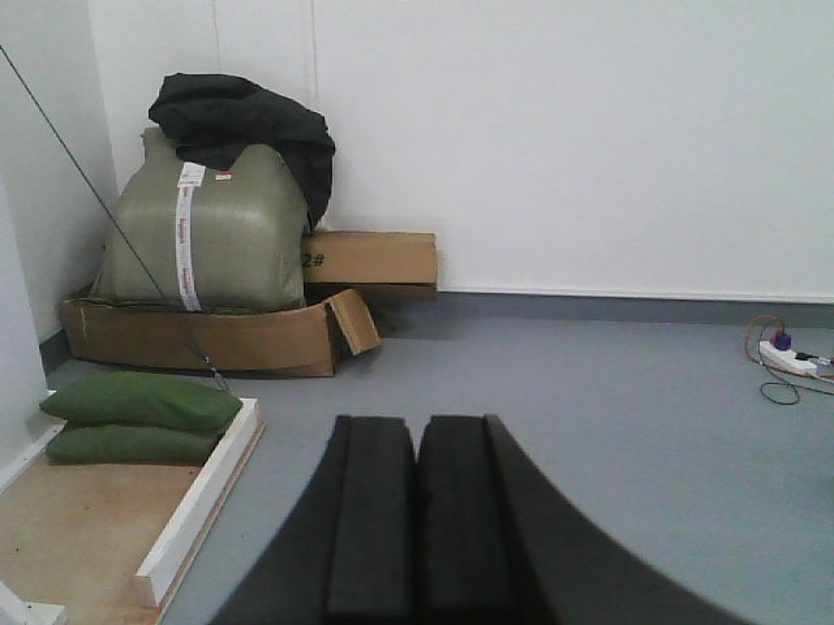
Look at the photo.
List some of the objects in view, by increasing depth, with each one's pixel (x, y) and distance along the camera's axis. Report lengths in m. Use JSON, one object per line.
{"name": "wooden board", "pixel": [162, 570], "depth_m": 1.194}
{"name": "wooden board", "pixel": [74, 537], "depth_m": 1.350}
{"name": "green sandbag", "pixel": [110, 443], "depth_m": 1.565}
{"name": "green sandbag", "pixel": [100, 399], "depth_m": 1.571}
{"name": "green sandbag", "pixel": [246, 229], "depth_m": 1.906}
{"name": "cardboard box", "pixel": [310, 340], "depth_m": 1.966}
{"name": "black jacket", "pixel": [213, 117], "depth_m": 2.004}
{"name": "white power strip", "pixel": [786, 360], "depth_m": 2.105}
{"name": "cardboard box", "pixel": [399, 266], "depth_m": 2.155}

